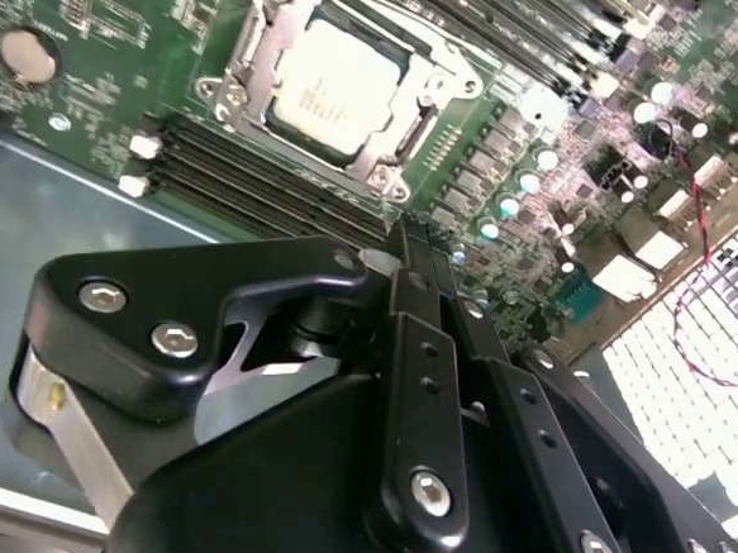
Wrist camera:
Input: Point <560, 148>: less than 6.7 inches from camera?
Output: no
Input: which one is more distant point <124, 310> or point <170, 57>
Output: Point <170, 57> lies farther out.
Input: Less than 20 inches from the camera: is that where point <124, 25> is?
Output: yes
